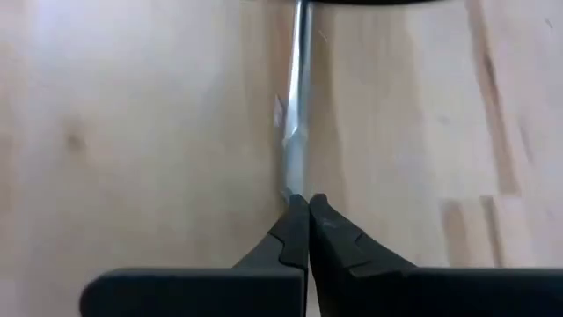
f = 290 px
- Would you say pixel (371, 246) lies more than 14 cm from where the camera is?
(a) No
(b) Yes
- (a)
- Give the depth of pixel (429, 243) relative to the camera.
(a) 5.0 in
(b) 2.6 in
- (a)
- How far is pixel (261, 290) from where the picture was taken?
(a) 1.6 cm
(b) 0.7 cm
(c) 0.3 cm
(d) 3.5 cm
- (d)
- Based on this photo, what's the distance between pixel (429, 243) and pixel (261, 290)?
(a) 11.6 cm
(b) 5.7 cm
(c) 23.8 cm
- (a)
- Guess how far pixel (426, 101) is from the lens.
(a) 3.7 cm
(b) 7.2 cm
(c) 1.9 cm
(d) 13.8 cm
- (d)
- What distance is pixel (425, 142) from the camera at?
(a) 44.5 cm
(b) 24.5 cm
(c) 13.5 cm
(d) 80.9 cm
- (c)
